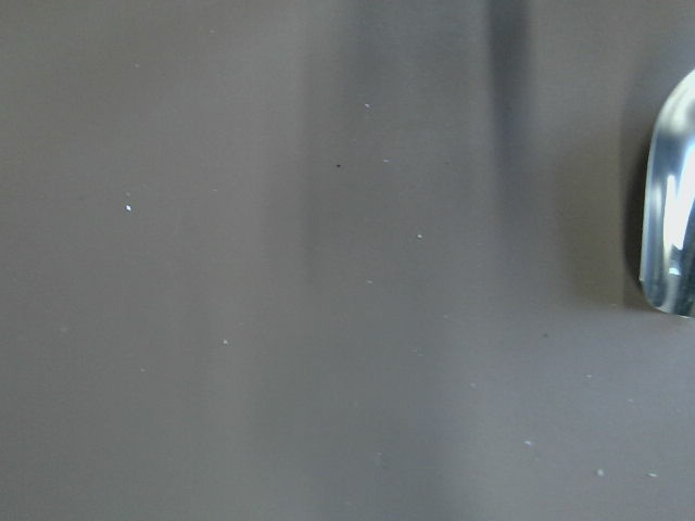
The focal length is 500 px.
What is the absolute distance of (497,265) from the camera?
0.308m

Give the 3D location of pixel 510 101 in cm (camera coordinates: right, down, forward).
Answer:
(10.2, -9.9, 31.5)

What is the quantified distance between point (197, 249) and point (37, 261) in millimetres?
120

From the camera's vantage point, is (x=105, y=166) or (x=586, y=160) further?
(x=105, y=166)

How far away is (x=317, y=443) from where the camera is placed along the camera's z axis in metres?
0.316

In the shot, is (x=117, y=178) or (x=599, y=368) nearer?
(x=599, y=368)

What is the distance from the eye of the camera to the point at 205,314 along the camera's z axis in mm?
334

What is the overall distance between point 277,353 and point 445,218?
0.452 feet

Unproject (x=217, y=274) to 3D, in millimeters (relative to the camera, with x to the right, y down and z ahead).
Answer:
(-87, 10, 334)

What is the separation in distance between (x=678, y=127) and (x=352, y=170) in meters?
0.184

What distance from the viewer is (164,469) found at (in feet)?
1.080

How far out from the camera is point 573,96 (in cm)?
30.9

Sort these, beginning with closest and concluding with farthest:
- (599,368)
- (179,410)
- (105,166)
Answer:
1. (599,368)
2. (179,410)
3. (105,166)

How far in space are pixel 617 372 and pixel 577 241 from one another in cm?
8.0

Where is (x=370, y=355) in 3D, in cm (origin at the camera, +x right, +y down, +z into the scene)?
(1.4, 6.1, 31.5)

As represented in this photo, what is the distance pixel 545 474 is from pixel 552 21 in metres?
0.278

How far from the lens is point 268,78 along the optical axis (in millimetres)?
340

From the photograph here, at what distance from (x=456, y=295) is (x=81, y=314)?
0.254 meters

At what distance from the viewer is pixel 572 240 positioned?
0.302m

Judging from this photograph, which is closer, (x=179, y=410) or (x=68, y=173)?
(x=179, y=410)

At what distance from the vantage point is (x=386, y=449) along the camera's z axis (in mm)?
309

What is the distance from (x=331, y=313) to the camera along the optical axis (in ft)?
1.052

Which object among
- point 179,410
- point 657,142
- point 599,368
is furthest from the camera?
point 179,410
